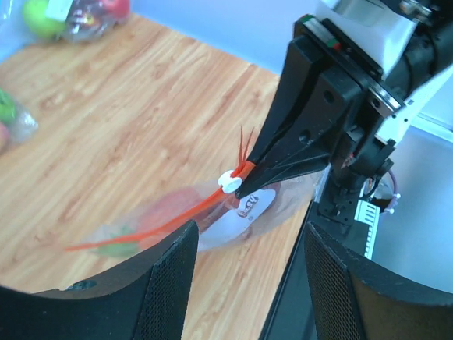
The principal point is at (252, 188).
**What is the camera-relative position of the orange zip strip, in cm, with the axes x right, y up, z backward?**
(-0.6, 1.4, -22.1)

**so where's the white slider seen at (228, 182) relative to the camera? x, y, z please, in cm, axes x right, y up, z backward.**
(-1.7, 0.4, -21.8)

